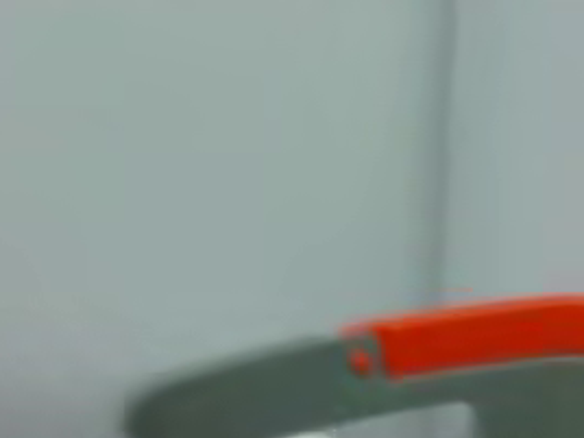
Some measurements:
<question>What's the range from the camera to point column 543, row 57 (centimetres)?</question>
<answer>The depth is 72.9 cm.</answer>
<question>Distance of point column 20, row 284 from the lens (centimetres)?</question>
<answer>It's about 82.7 cm away.</answer>
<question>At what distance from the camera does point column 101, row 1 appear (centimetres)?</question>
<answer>77.0 cm from the camera.</answer>
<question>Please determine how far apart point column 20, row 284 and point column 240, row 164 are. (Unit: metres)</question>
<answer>About 0.156 m apart.</answer>
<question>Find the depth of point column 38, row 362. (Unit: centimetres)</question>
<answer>85.2 cm from the camera.</answer>
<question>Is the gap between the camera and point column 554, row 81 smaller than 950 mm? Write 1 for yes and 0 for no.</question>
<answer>1</answer>
